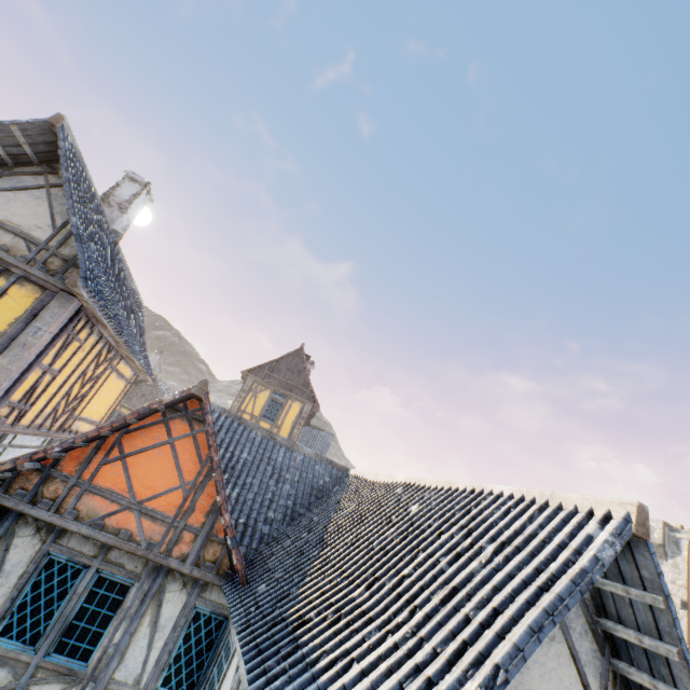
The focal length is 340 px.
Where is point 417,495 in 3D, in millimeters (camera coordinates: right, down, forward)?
(1325, 2738, 6281)

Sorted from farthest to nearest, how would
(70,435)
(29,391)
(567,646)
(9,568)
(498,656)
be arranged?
(70,435) > (29,391) > (9,568) > (567,646) > (498,656)

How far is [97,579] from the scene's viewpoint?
6.14 metres

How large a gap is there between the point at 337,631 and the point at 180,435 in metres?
4.57

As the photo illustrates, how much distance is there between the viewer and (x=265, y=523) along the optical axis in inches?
305

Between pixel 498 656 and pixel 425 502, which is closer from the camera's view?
pixel 498 656

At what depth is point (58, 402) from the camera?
9.09 m

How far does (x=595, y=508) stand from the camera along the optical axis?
3730 millimetres

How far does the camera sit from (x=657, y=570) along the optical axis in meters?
3.32

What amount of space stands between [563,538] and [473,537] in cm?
101

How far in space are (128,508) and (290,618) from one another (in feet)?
12.2

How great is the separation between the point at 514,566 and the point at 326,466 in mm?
7036

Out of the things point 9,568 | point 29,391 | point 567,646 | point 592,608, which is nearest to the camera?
point 567,646

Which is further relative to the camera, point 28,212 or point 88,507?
point 28,212

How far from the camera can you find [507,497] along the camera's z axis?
4719 millimetres

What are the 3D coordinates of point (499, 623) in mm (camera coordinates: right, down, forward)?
(1284, 2313, 2863)

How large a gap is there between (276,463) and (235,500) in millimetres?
1642

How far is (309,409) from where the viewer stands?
2017cm

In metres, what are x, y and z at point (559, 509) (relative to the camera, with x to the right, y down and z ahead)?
(2.50, 1.92, 4.03)

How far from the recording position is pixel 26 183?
774 centimetres

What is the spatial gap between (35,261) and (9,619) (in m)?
6.58

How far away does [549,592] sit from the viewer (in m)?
3.01

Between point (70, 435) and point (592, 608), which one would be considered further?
point (70, 435)
